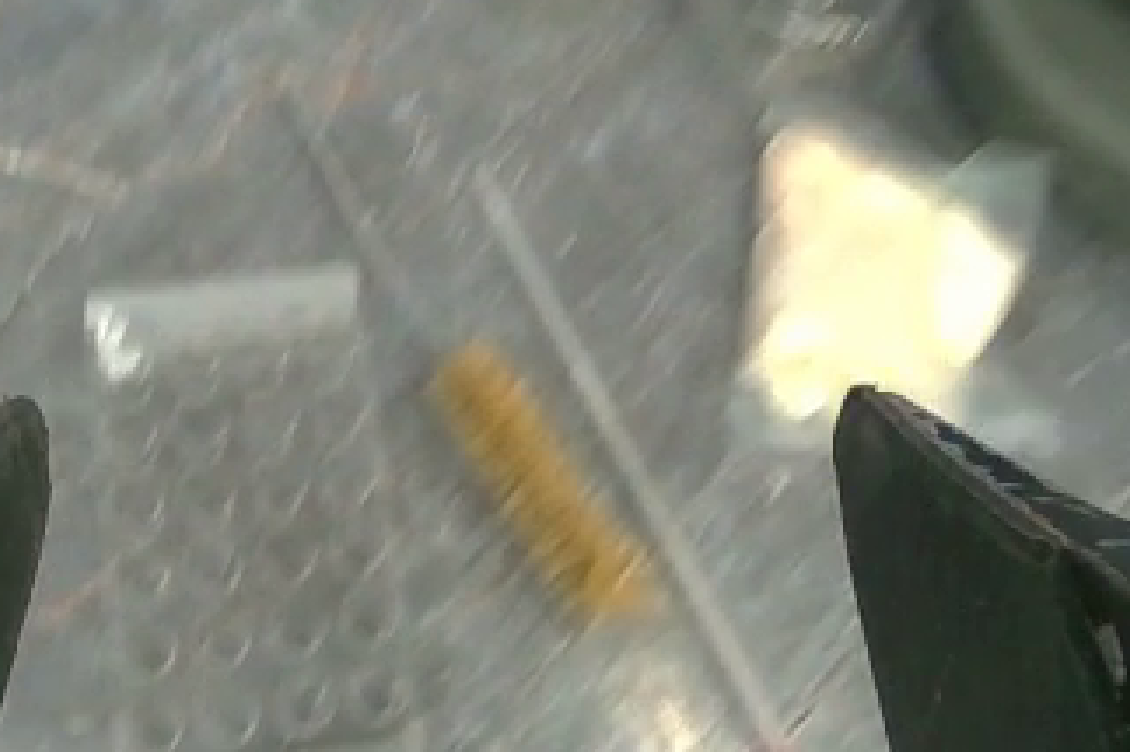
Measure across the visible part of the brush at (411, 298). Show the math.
Real size ≈ 18.8 cm
Edges: (284, 112), (629, 618)
Apparent size = sqrt((629 - 284)^2 + (618 - 112)^2) = 612 px
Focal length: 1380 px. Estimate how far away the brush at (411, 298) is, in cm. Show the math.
Depth = focal length * real size / apparent size = 1380 * 18.8 / 612 = 42.4 cm
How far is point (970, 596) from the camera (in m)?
0.11
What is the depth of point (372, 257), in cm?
42.4
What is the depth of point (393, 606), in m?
0.38
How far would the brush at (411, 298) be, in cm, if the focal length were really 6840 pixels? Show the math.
Depth = focal length * real size / apparent size = 6840 * 18.8 / 612 = 210.1 cm
